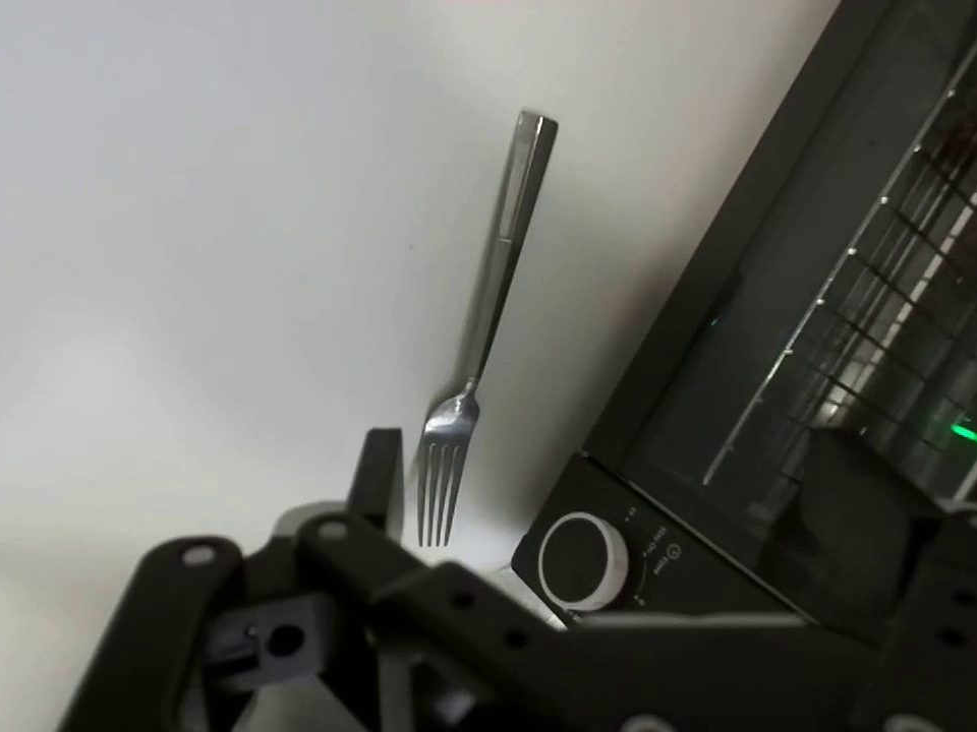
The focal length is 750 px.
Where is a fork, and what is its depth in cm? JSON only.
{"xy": [493, 306], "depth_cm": 34.9}
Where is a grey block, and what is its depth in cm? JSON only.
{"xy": [309, 615], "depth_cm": 11.3}
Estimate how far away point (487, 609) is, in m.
0.090
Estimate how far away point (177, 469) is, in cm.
32.0
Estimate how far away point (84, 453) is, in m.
0.302
